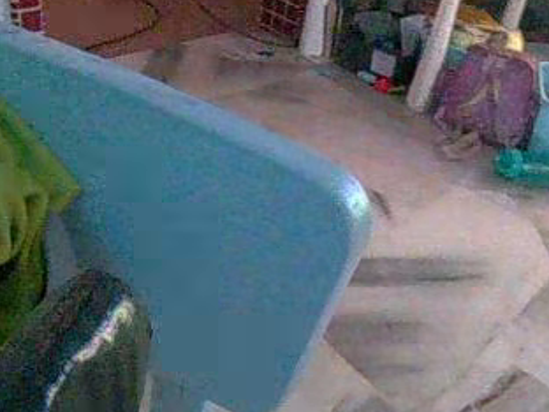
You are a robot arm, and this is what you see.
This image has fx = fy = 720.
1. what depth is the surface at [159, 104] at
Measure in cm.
41.3
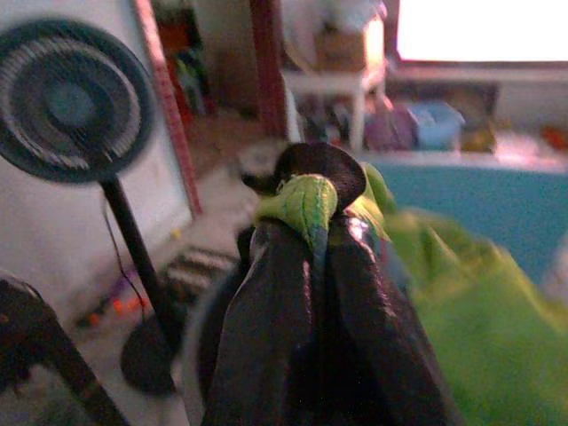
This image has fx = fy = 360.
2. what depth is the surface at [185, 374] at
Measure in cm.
27.5
